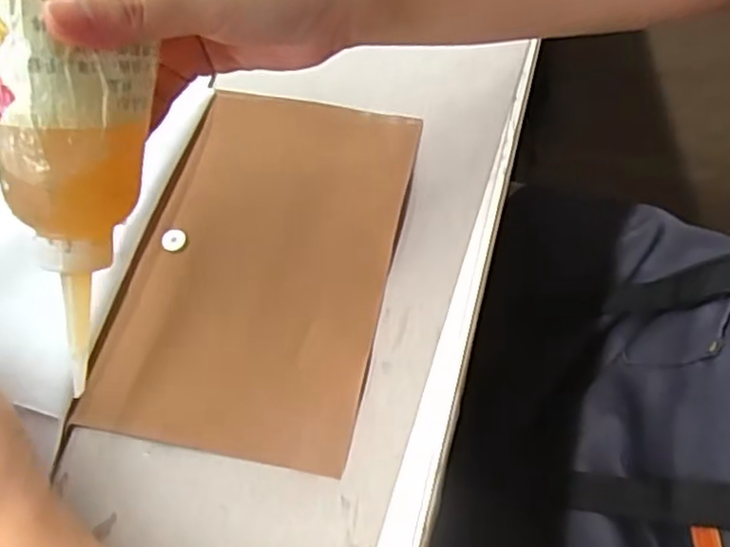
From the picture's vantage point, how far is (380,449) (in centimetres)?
31.3

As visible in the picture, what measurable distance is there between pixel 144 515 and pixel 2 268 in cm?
14.0

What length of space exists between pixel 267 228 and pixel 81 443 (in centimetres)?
14.0

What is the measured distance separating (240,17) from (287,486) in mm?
198

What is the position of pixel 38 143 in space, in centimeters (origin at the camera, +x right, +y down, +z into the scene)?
(-12.0, -4.8, 25.7)

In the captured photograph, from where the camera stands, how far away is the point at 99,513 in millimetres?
308

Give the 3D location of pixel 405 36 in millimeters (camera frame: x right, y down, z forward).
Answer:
(19, -113, 336)

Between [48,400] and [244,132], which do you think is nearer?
[48,400]

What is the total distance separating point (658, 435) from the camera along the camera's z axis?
0.414 m

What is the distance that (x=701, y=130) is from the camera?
0.755m

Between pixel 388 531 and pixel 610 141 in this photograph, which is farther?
pixel 610 141

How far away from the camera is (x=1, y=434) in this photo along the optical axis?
27.7 cm

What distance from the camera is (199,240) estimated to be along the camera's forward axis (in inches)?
14.51

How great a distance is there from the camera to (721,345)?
40.4cm

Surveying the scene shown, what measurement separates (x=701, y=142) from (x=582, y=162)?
4.96 inches

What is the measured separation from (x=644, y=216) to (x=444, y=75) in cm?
25.3

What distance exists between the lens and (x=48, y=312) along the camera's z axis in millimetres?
341

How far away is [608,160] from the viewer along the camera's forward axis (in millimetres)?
804

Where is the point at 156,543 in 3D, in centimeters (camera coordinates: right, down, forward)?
(-8.9, 11.6, 30.0)

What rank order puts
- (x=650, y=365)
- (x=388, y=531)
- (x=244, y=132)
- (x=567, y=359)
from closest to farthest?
1. (x=388, y=531)
2. (x=244, y=132)
3. (x=650, y=365)
4. (x=567, y=359)

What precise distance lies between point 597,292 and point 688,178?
1.138 ft

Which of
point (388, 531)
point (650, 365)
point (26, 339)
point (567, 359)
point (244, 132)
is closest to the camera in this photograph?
point (388, 531)

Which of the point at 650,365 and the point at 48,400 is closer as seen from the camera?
the point at 48,400
